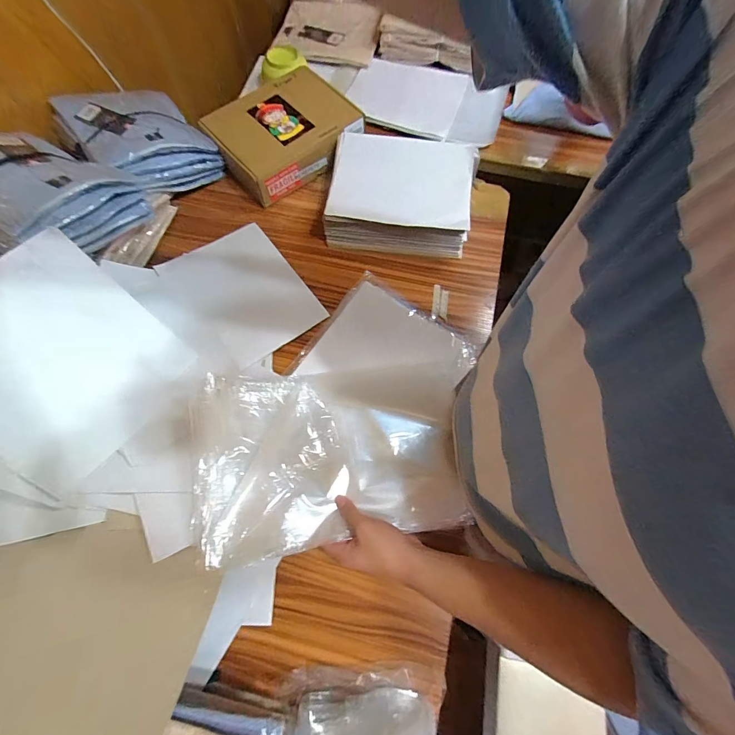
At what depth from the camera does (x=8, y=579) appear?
40.6cm

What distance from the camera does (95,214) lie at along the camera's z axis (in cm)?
53.1

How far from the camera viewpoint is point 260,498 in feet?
1.578

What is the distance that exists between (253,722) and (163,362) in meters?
0.456

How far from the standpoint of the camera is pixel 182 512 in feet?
1.655

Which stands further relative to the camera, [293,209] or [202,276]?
[293,209]

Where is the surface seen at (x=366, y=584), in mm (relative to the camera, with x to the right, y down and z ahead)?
(-1, 301, 494)

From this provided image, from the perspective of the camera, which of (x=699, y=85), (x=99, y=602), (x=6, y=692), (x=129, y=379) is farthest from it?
(x=129, y=379)

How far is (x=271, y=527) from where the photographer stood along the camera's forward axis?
471 mm

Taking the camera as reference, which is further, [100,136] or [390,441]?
[100,136]

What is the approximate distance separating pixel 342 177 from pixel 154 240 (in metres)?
0.378

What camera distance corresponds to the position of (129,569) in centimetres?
45.4

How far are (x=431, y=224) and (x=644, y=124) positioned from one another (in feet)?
1.444

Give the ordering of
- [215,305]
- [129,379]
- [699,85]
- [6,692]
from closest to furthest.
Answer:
[699,85]
[6,692]
[129,379]
[215,305]

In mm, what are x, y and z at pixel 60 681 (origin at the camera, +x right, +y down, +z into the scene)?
(-300, 307, 349)

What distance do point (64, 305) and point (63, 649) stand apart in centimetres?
40.1

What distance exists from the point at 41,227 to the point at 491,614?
28.41 inches

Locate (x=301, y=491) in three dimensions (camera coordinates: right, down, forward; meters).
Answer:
(-0.092, 0.171, 0.493)

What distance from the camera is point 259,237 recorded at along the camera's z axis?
677 mm

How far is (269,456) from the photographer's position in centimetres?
50.2

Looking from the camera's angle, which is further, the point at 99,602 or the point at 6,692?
the point at 99,602

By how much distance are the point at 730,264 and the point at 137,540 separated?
2.100 ft

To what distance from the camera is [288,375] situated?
57.8 centimetres
